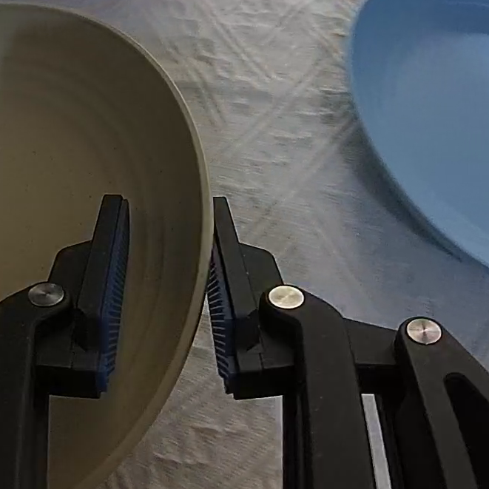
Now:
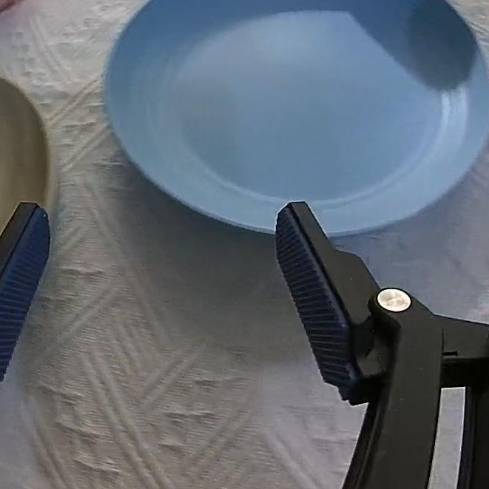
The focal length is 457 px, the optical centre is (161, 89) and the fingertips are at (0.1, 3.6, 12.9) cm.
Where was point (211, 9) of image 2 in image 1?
[418, 17]
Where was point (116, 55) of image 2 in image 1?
[338, 55]
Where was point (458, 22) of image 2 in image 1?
out of view
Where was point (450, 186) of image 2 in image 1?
out of view
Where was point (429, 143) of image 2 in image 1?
out of view
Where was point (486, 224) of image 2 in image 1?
out of view
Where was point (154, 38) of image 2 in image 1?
[372, 41]
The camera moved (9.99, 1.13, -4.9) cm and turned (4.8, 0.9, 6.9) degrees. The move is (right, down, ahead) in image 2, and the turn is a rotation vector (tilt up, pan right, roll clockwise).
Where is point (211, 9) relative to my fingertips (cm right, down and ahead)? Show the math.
Same point in image 1: (418, 17)
Lens distortion: too large to triangulate
Estimated depth ≈ 27.1 cm
Right of the camera = (x − centre x) × depth ÷ focal length = (211 − 161) × 27.1 ÷ 457 = 3.0 cm
Down from the camera = (y − centre y) × depth ÷ focal length = (9 − 89) × 27.1 ÷ 457 = -4.7 cm
From the fingertips = (right, down, depth) − fingertips = (3.0, -4.7, 27.1) − (0.1, 3.6, 12.9) = (2.9, -8.3, 14.2) cm
Would closing now pinch that exact spot? no
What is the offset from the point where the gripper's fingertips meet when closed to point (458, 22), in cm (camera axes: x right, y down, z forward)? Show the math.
Same point in image 1: out of view, so can't triangulate
Estimated depth ≈ 20.6 cm
Right of the camera ≈ 15.9 cm
Down from the camera ≈ -3.6 cm
From the fingertips = (right, down, depth) − fingertips = (15.9, -3.6, 20.6) − (0.1, 3.6, 12.9) = (15.8, -7.2, 7.7) cm
Would closing now pinch that exact spot? no
